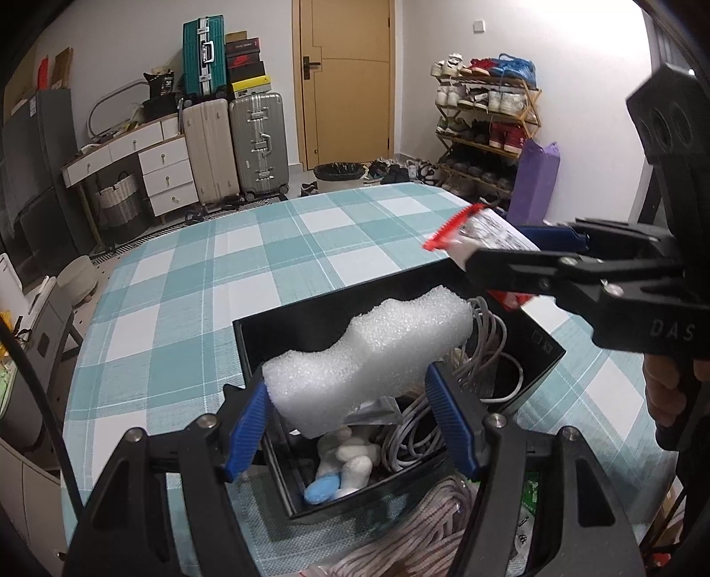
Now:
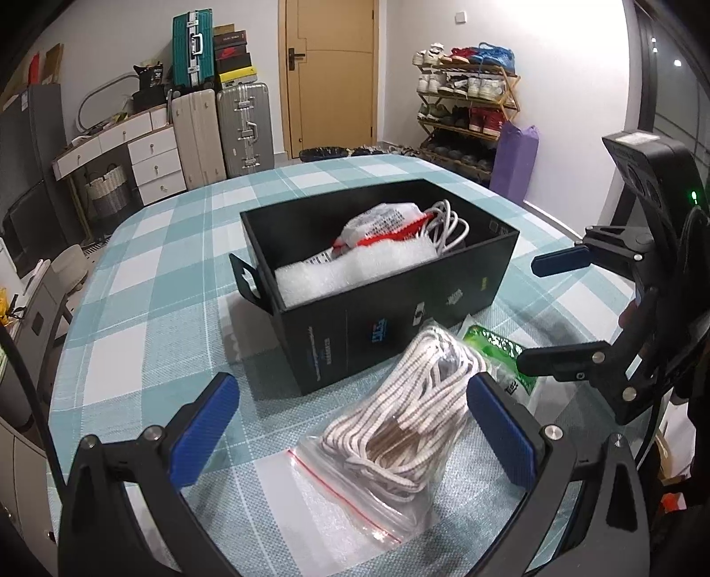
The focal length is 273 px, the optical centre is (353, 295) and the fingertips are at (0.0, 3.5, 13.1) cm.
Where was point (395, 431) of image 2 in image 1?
[402, 573]
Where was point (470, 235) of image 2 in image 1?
[506, 343]
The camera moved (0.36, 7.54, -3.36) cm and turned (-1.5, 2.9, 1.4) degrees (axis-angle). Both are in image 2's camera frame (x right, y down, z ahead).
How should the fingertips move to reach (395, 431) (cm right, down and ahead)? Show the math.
In image 1: (402, 573)
Lens distortion: too large to triangulate
Depth: about 12.2 cm
Right of the camera: about 2.1 cm
Down from the camera: about 6.7 cm
Offset = (right, down, depth) - fingertips = (2.1, 6.7, 12.2) - (0.0, 3.5, 13.1) = (2.1, 3.2, -0.9) cm
Between the fingers? no
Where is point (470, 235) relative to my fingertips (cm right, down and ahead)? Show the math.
In image 1: (506, 343)
Lens distortion: too large to triangulate
Depth: about 21.4 cm
Right of the camera: about 9.9 cm
Down from the camera: about -5.1 cm
Offset = (right, down, depth) - fingertips = (9.9, -5.1, 21.4) - (0.0, 3.5, 13.1) = (9.9, -8.6, 8.3) cm
Between the fingers? no
